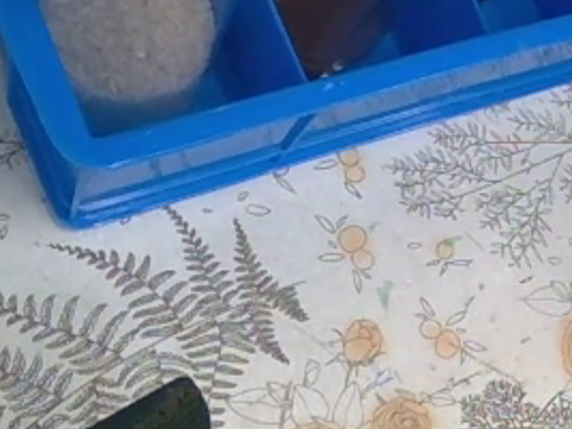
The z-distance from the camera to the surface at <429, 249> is 40.3cm.
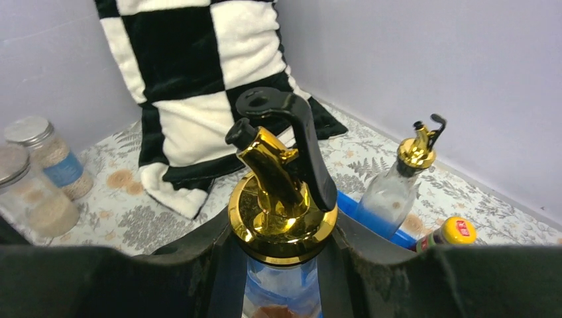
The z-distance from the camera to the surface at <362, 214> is 35.3cm.
